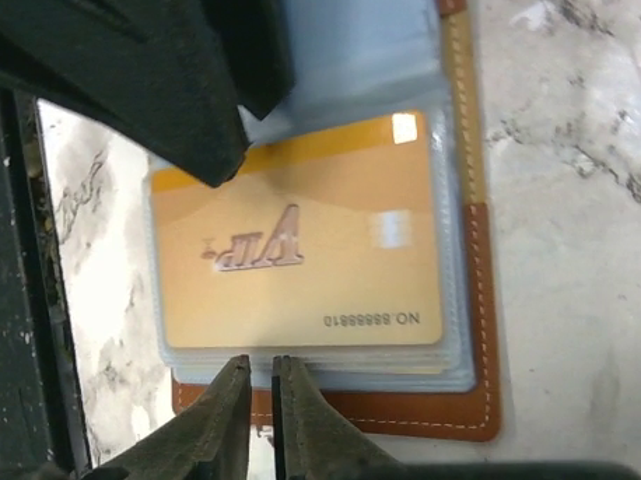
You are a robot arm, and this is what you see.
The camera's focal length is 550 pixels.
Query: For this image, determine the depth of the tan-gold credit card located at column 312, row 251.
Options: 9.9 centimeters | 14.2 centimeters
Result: 14.2 centimeters
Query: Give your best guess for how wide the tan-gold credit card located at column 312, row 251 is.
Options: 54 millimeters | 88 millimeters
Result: 54 millimeters
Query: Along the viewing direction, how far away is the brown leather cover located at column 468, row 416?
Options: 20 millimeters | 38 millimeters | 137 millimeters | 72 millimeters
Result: 137 millimeters
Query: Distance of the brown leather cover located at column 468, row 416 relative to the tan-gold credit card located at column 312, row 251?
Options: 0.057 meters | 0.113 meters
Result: 0.057 meters
